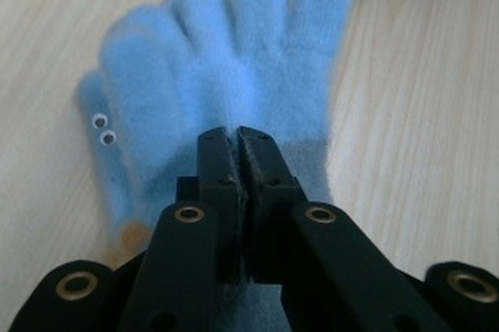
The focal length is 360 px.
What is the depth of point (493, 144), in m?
0.15
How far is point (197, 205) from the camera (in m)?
0.07
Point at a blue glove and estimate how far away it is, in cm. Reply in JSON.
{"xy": [216, 61], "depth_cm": 12.9}
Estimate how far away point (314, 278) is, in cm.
6.1
